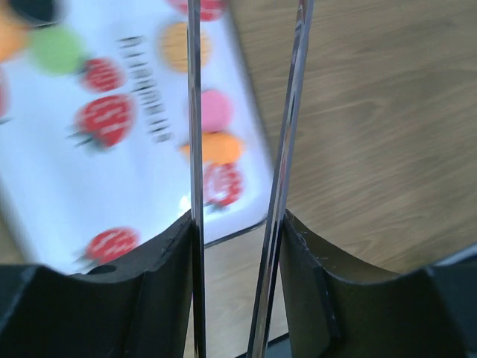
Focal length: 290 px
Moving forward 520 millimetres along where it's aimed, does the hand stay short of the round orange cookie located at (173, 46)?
no

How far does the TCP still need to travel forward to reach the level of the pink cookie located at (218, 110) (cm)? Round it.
18 centimetres

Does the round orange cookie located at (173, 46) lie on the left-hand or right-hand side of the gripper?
left

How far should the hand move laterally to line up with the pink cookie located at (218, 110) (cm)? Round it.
left by 2 centimetres

